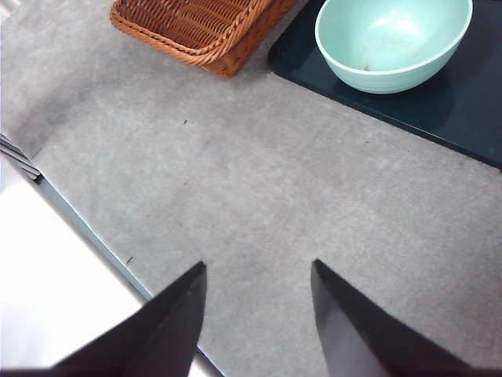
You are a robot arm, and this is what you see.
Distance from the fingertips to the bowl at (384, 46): 302 millimeters.
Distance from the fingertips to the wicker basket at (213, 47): 273 millimeters.
